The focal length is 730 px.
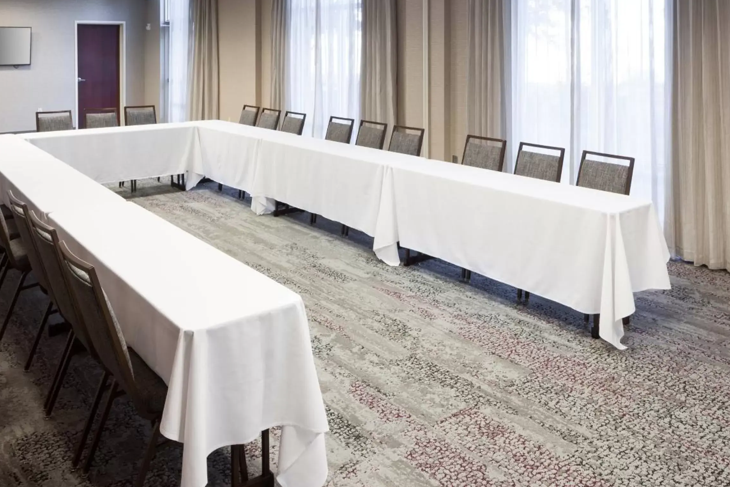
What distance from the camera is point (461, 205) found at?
4.99 m

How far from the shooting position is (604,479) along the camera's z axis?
2.92 m

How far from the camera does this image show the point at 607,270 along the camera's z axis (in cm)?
410

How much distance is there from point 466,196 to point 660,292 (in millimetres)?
1551

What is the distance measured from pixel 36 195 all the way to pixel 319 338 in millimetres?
1984

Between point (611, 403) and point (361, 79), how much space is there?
6063 millimetres

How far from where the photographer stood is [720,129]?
5.56m

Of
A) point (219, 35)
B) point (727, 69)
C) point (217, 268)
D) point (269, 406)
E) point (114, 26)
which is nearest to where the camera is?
point (269, 406)

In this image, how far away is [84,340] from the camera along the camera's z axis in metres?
2.96

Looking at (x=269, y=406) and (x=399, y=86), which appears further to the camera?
(x=399, y=86)

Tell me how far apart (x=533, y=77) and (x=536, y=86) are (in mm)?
97

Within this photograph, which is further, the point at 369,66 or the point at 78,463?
the point at 369,66

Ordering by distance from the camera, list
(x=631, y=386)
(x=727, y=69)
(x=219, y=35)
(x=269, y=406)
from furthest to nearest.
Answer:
(x=219, y=35) > (x=727, y=69) > (x=631, y=386) > (x=269, y=406)

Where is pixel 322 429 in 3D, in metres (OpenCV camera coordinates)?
(-0.15, 0.66, 2.59)

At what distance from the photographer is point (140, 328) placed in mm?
2763

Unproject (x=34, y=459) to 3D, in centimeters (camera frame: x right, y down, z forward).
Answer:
(-136, 89, 297)

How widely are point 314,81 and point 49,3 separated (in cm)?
688

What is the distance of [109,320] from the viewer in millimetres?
2350

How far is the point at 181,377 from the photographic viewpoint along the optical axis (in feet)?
7.80

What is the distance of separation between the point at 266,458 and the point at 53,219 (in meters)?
1.94

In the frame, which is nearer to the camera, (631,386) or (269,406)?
(269,406)

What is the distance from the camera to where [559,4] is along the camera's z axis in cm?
669

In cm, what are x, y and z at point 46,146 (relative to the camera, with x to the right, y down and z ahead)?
(-325, -99, 729)
